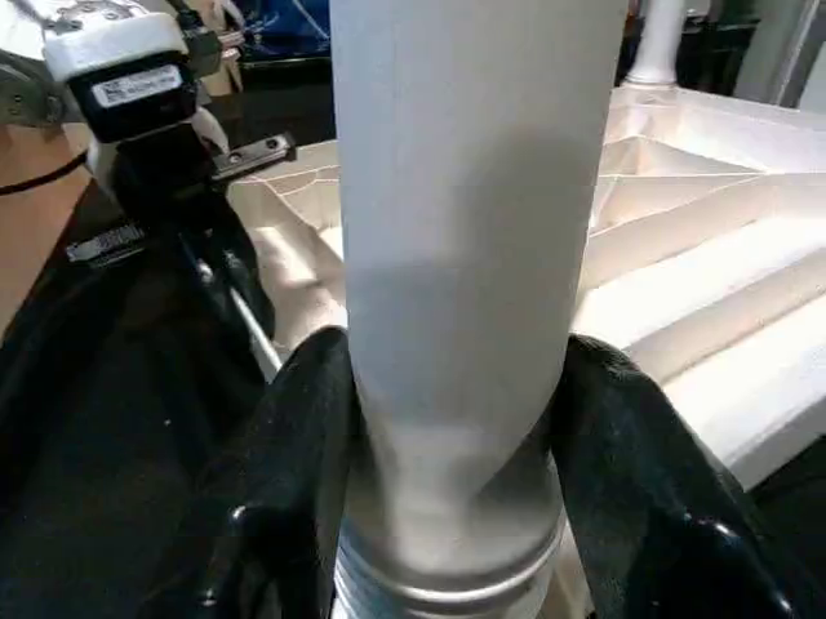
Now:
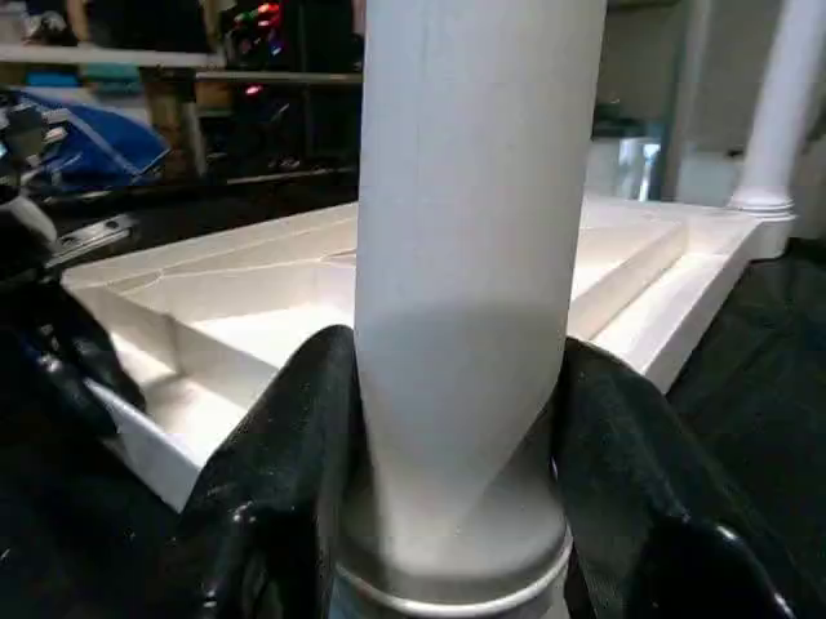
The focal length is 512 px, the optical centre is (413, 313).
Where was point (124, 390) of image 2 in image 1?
[256, 309]
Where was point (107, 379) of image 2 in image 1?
[246, 295]
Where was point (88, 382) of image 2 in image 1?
[233, 293]
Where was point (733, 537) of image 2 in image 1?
on the gripper
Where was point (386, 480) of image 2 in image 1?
moved
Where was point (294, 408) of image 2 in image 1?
on the gripper
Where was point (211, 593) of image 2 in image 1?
on the gripper
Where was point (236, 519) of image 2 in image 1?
on the gripper
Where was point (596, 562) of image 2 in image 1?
on the gripper
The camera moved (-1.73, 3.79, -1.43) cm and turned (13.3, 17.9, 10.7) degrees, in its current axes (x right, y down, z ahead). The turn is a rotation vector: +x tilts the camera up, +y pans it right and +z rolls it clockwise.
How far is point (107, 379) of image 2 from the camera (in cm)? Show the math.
In image 1: (246, 295)
Lens distortion: small
Without the rotation = (246, 295) rotated by (-13.3, -17.9, -10.7) degrees = (45, 479)
Shift in y = 479 - 379 = 100 px
Pixels from centre = 479 - 313 = 166 px
Depth = (focal length * move down - pixels from centre * move ahead) / shift = (512 * 3.79 - 166 * (-1.43)) / 100 = (1940.48 - (-237.38)) / 100 = 2177.86 / 100 = 21.8 cm
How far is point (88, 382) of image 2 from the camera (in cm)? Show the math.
In image 1: (233, 293)
Lens distortion: small
Without the rotation = (233, 293) rotated by (-13.3, -17.9, -10.7) degrees = (26, 480)
Shift in y = 480 - 382 = 98 px
Pixels from centre = 480 - 313 = 167 px
Depth = (focal length * move down - pixels from centre * move ahead) / shift = (512 * 3.79 - 167 * (-1.43)) / 98 = (1940.48 - (-238.81)) / 98 = 2179.29 / 98 = 22.2 cm
